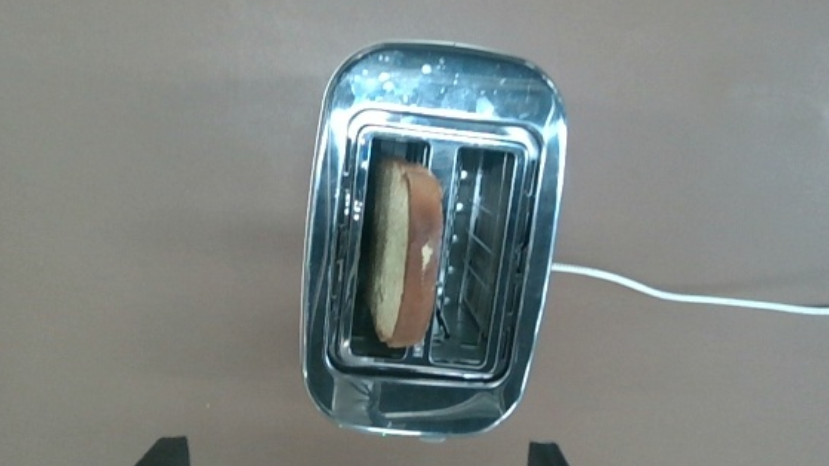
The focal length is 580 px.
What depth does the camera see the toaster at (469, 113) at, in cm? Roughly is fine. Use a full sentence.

From where the picture was taken, the toaster at (469, 113) is about 34 cm away.

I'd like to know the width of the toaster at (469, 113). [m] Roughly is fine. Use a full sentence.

The width across the toaster at (469, 113) works out to 0.15 m.

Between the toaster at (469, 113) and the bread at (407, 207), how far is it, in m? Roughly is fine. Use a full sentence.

Going straight from the bread at (407, 207) to the toaster at (469, 113) covers 0.08 m.

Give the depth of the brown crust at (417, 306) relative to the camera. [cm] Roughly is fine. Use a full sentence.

From where the picture was taken, the brown crust at (417, 306) is about 31 cm away.

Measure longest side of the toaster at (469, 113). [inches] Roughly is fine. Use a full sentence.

The real-world length of the toaster at (469, 113) comes to approximately 10 in.

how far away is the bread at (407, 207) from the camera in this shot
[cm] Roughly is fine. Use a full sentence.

The distance between the lens and the bread at (407, 207) is 31 cm.

